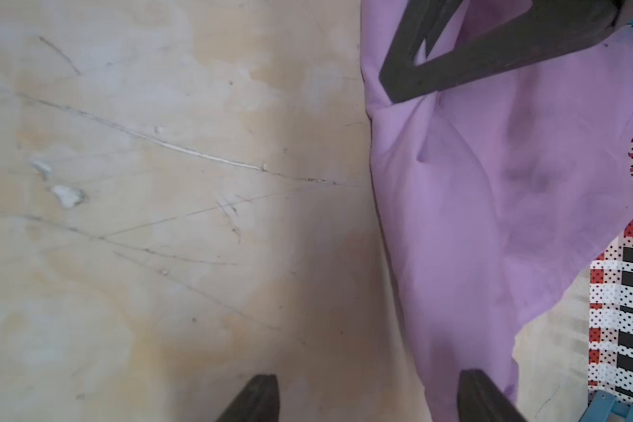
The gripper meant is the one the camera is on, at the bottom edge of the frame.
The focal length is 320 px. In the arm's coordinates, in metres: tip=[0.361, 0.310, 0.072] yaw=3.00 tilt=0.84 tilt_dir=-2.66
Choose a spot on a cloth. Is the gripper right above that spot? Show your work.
Cloth: at (504, 189)
Spot straight below the gripper: (273, 341)
Gap right in the picture ≈ 0.161 m
Gap up in the picture ≈ 0.066 m
Picture right, in the arm's axes = (cos(yaw), sin(yaw)) = (cos(3.00), sin(3.00)) = (-0.990, 0.141)
Picture up, in the arm's axes = (-sin(yaw), cos(yaw)) = (-0.141, -0.990)
Move = gap right * picture right + gap up * picture up = 0.161 * (-0.990, 0.141) + 0.066 * (-0.141, -0.990) = (-0.169, -0.043) m
Target = tip + move = (0.361, 0.310) + (-0.169, -0.043) = (0.192, 0.267) m
Distance to move = sqrt((-0.169)^2 + (-0.043)^2) = 0.174 m
Lined up (within 0.02 m)? 0.174 >= 0.02, so no
